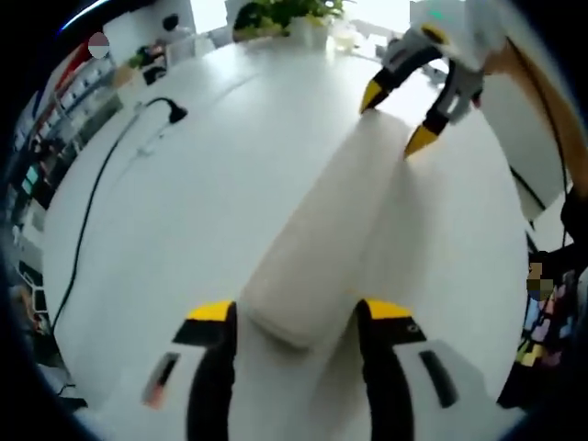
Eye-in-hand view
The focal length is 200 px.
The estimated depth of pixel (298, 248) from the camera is 11 centimeters.
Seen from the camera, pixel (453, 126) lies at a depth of 24 centimeters.
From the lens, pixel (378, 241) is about 14 centimeters away.
